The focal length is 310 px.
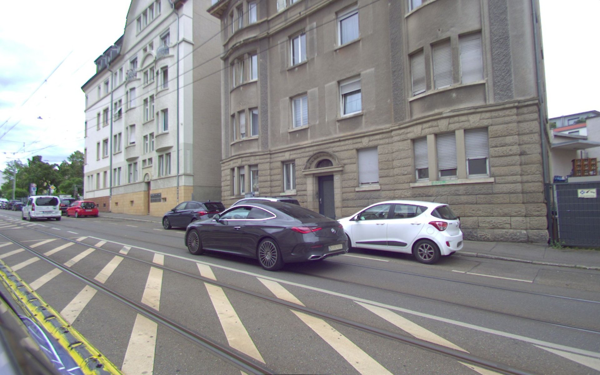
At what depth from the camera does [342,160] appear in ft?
45.9

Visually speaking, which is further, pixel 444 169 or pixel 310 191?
pixel 310 191

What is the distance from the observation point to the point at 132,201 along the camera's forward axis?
91.1ft

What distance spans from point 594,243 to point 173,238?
13.9 meters

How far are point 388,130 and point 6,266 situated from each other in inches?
485

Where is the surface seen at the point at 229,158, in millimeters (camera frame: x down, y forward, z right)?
(-1674, 19262, -4095)

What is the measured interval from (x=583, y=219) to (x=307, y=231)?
855cm

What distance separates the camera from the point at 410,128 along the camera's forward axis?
11.7 meters

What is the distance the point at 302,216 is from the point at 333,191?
8190 mm

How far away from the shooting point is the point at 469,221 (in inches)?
391

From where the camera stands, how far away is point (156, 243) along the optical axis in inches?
429

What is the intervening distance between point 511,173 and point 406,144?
3.49 meters

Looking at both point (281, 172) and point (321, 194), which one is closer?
point (321, 194)

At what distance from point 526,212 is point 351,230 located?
700 centimetres

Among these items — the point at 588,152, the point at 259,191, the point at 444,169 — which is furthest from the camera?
the point at 588,152

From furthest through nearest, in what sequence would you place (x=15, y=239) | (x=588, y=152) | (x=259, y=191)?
(x=588, y=152)
(x=259, y=191)
(x=15, y=239)

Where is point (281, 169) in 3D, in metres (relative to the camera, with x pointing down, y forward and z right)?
(-0.88, 16.63, -0.73)

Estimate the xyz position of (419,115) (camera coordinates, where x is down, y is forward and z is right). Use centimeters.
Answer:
(-255, 1151, 457)

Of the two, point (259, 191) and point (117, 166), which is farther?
point (117, 166)

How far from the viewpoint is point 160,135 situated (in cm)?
2383

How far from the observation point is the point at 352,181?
44.8 ft

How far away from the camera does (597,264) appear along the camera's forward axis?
7126mm

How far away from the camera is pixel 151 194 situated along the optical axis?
25.2 metres
